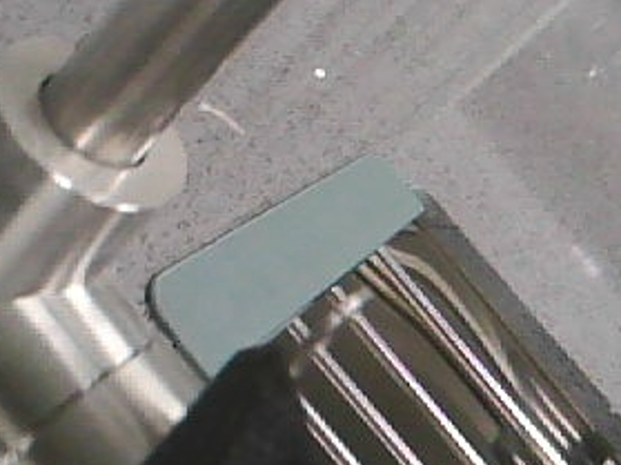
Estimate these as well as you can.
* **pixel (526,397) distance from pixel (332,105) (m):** 0.155
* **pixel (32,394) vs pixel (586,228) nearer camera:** pixel (32,394)
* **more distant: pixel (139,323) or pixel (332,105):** pixel (332,105)
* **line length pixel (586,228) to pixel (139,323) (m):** 0.432
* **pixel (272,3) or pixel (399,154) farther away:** pixel (399,154)
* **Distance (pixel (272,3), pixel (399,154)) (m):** 0.324
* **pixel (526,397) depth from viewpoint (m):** 0.467
